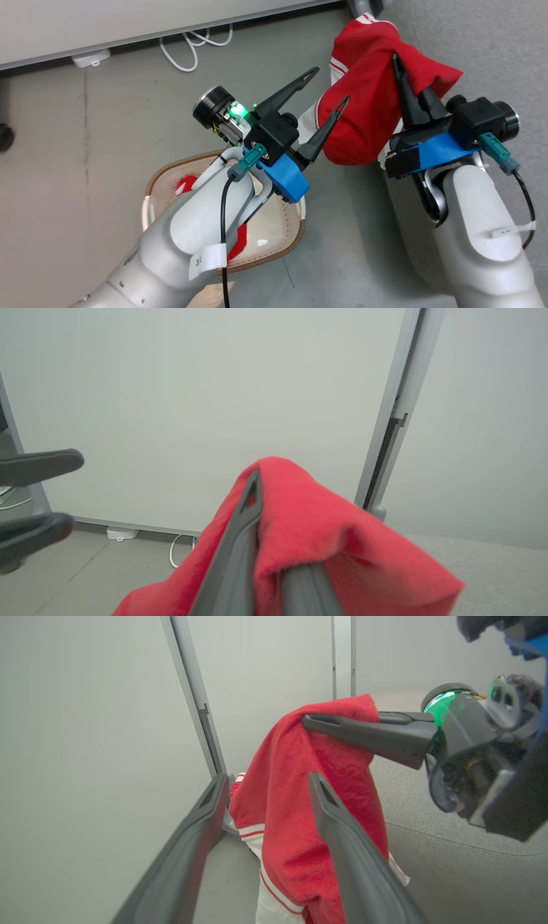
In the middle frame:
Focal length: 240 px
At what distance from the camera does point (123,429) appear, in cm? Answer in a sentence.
Looking through the camera, point (123,429) is about 60 cm away.
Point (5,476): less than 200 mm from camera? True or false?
true
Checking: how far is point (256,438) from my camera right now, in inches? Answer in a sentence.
In this image, the depth of point (256,438) is roughly 23 in.
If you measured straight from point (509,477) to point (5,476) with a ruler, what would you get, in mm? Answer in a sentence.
Taking depth into account, point (509,477) and point (5,476) are 891 mm apart.
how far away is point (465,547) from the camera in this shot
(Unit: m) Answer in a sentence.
Point (465,547) sits 0.37 m from the camera.
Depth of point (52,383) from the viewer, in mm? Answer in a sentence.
Measured from the camera, point (52,383) is 562 mm away.
